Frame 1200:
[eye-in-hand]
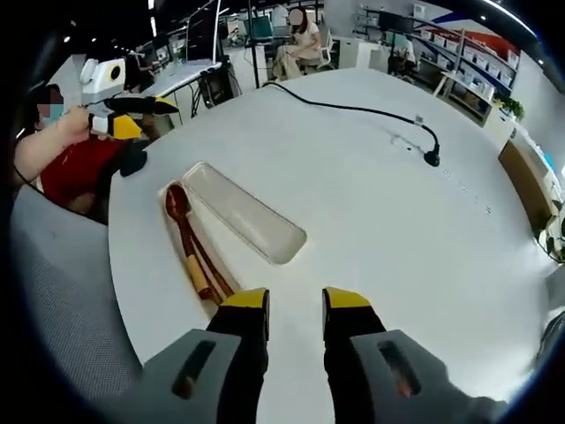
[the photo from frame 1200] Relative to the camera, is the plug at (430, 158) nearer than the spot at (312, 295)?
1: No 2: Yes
1
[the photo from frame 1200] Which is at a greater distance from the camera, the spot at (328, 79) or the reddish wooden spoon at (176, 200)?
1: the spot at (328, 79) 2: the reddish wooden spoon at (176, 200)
1
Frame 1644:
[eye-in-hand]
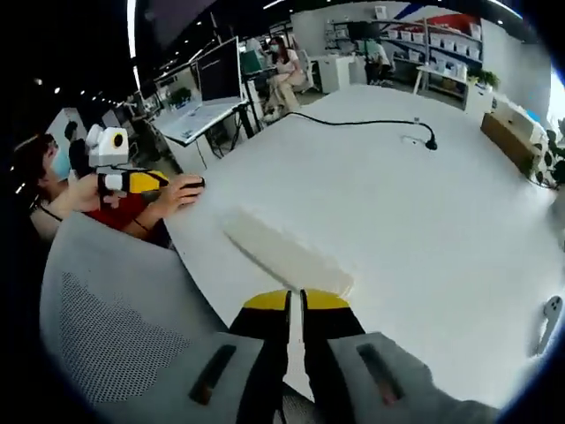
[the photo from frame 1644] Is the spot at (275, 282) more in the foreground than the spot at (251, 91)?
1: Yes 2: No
1
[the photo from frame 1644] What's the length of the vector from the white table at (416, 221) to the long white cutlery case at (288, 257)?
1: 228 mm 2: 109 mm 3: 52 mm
1
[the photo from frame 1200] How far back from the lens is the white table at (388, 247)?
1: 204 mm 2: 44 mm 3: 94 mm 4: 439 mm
1
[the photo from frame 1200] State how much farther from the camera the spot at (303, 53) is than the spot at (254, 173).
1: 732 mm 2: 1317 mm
2
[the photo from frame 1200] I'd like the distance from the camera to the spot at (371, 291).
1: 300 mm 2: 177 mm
2
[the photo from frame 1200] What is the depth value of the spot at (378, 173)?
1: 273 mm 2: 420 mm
1
